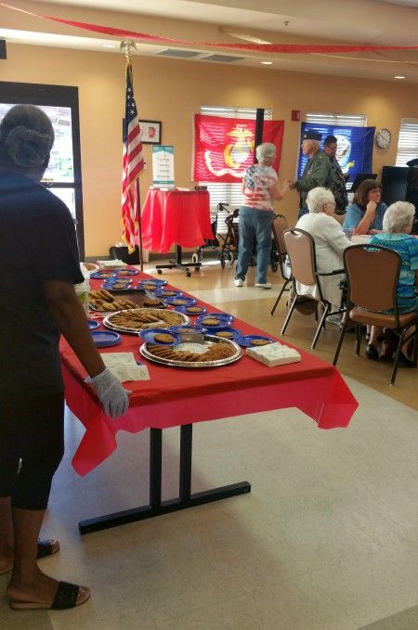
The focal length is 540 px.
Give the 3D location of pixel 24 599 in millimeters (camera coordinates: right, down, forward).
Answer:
(-551, 852, 1614)

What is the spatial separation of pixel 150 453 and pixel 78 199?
5.65m

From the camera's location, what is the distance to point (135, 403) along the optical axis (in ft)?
5.03

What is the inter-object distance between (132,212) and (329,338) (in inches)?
85.5

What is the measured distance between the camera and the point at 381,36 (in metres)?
6.79

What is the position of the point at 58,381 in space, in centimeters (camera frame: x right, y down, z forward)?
(-41, 18, 147)

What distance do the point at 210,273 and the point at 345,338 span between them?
2793mm

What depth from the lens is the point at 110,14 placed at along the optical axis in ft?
18.8

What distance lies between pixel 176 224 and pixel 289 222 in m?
2.87

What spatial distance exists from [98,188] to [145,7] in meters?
2.33

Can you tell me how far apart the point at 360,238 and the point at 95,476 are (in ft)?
9.93

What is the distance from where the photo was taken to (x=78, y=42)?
6141 millimetres

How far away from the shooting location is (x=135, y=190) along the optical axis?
5.05 m

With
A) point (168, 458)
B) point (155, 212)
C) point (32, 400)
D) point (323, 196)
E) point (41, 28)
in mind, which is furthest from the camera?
point (155, 212)

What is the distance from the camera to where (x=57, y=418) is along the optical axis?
1506 mm

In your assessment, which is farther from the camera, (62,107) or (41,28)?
(62,107)

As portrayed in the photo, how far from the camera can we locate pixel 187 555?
6.21ft

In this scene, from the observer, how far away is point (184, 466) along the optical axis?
2125mm

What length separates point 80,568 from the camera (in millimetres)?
1815

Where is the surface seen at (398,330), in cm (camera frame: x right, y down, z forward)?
(121, 10, 346)

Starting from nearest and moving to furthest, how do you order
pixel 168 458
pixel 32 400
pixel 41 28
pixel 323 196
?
pixel 32 400
pixel 168 458
pixel 323 196
pixel 41 28

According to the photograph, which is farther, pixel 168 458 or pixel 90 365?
pixel 168 458

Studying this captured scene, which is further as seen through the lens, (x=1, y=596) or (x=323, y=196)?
(x=323, y=196)
